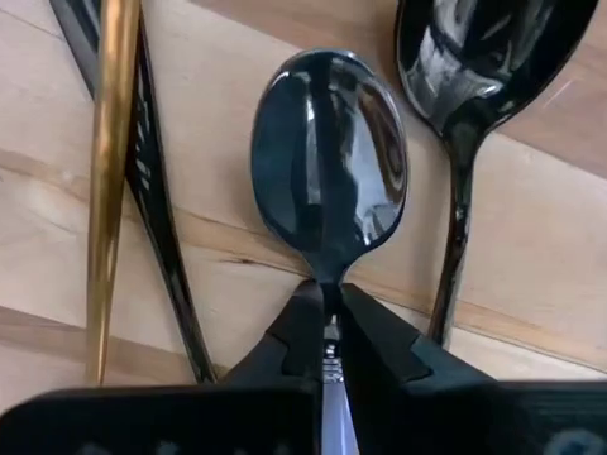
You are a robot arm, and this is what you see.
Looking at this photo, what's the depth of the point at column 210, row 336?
11.7 cm
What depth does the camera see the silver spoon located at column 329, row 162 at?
8.9 cm
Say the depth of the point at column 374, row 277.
11.3 cm
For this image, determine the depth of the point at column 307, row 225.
9.5 cm
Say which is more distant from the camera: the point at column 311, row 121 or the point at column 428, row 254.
The point at column 428, row 254
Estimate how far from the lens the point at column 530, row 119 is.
9.8 cm
